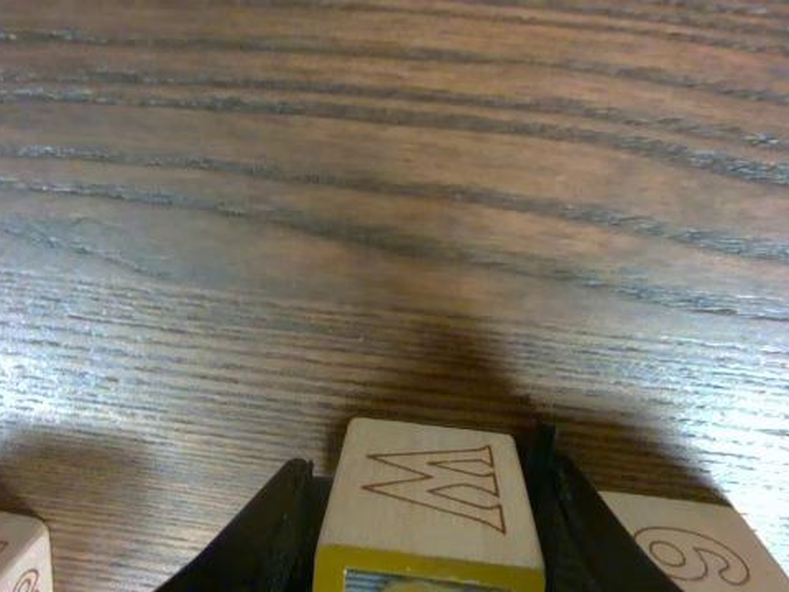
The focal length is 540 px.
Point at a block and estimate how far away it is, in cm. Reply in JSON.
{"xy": [428, 528], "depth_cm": 7.2}
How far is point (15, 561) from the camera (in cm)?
10.2
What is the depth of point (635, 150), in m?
0.079
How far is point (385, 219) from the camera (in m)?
0.085
